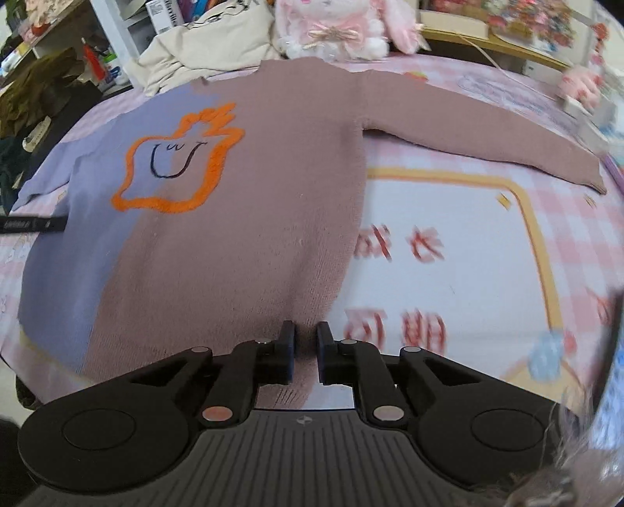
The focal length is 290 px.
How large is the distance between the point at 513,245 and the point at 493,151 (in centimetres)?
10.4

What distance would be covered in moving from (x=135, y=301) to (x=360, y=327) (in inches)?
5.85

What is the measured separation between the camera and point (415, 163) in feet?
0.748

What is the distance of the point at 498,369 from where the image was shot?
137mm

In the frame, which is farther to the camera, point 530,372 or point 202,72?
point 202,72

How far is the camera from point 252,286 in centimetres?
17.0

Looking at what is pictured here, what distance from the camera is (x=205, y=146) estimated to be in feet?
0.874

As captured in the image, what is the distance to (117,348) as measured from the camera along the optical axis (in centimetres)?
16.0

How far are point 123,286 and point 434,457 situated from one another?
0.687 feet

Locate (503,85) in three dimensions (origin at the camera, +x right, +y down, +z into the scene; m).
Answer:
(0.296, -0.258, 0.294)

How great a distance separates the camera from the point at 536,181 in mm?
199

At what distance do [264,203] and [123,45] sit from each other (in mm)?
579

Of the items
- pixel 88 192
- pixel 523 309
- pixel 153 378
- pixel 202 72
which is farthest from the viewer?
pixel 202 72

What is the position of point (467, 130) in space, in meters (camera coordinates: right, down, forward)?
(0.164, -0.129, 0.234)

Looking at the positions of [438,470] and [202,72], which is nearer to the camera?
[438,470]

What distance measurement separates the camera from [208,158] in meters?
0.257

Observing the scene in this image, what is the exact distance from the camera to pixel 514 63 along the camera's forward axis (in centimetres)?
31.9

